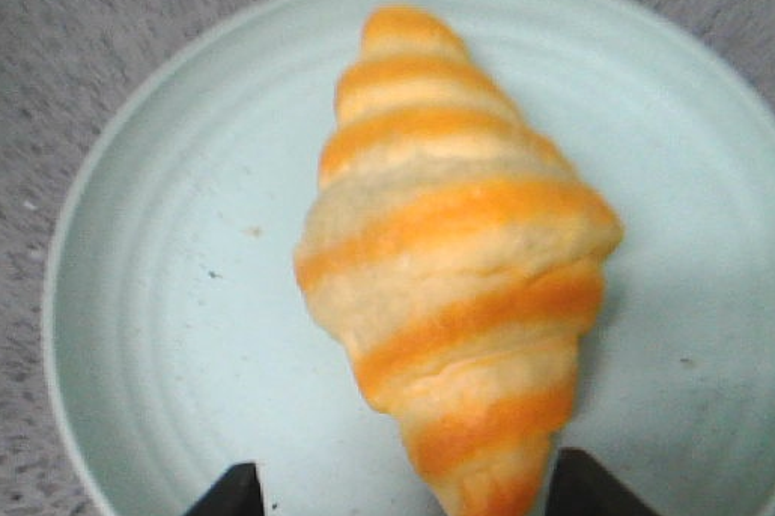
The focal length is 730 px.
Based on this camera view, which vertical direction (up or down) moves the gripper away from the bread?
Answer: down
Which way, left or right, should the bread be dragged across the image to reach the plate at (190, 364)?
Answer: left
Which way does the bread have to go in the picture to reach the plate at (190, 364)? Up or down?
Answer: down
